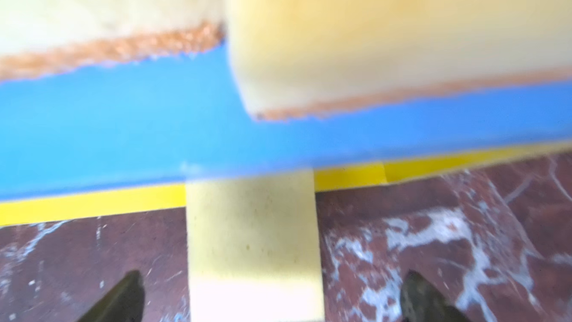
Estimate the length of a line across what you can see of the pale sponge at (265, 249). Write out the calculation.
Physical size: about 6.8 cm
Edges: (187, 256), (319, 245)
Size in the image = sqrt((319 - 187)^2 + (256 - 245)^2) = 132 px
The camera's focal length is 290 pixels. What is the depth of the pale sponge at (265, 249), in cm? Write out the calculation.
Distance from the camera = focal length * physical size / size in the image = 290 * 6.8 / 132 = 14.9 cm
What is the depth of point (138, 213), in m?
0.183
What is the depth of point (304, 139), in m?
0.046
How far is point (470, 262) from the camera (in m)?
0.172
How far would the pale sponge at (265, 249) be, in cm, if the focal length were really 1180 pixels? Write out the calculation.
Distance from the camera = focal length * physical size / size in the image = 1180 * 6.8 / 132 = 60.8 cm
